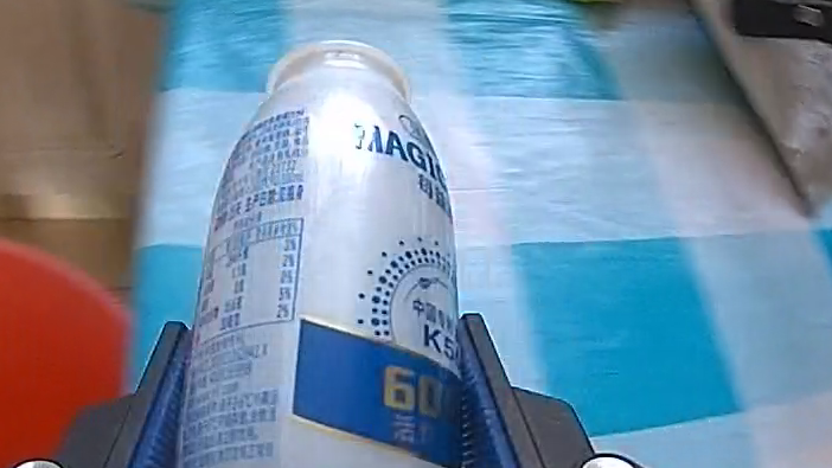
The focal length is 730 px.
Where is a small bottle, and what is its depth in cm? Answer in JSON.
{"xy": [318, 465], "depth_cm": 8.6}
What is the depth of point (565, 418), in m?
0.088
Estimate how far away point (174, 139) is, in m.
0.206
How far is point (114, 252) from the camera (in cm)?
82.0
